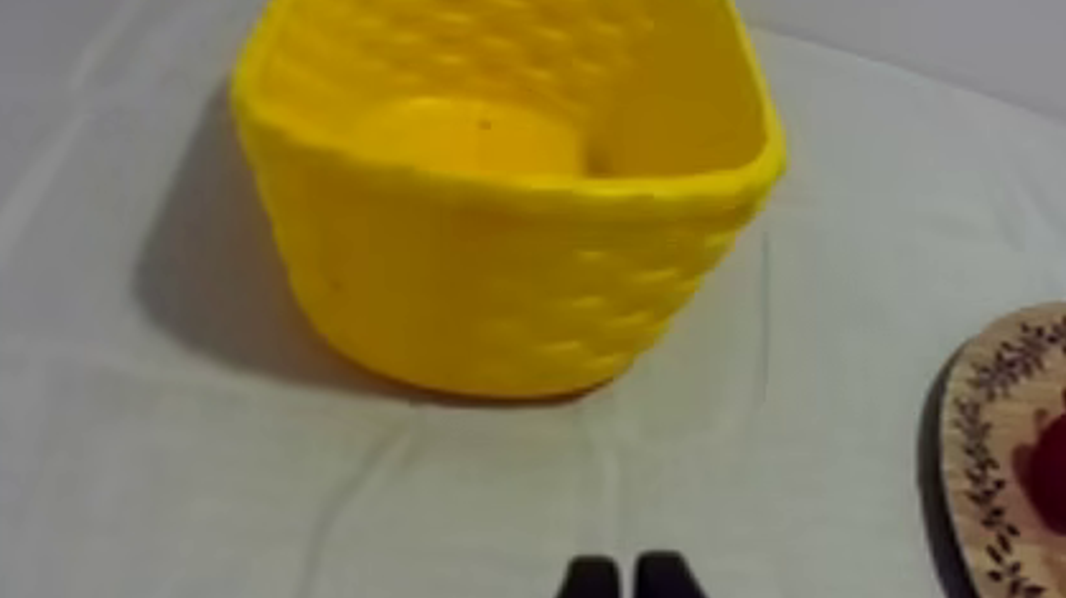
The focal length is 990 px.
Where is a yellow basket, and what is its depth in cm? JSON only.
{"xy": [502, 110], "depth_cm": 49.7}
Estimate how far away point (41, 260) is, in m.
0.382
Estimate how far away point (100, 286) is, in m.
0.380
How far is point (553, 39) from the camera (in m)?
0.475
